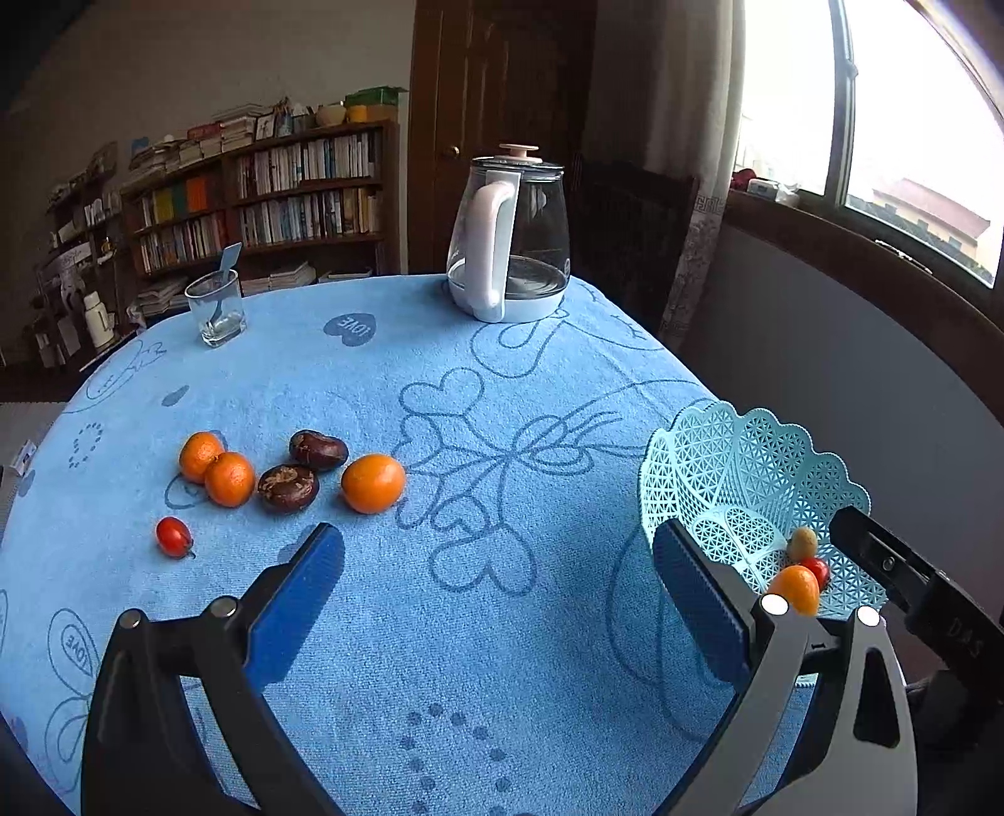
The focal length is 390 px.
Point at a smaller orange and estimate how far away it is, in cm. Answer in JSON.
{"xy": [374, 480], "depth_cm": 22.3}
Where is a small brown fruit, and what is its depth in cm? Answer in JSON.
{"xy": [312, 449], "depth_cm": 23.4}
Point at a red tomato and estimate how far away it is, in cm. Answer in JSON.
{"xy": [814, 565], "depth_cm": 18.2}
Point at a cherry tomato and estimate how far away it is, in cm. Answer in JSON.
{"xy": [179, 545], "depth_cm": 17.4}
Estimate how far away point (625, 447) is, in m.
0.297
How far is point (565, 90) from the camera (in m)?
1.279
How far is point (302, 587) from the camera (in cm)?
8.1
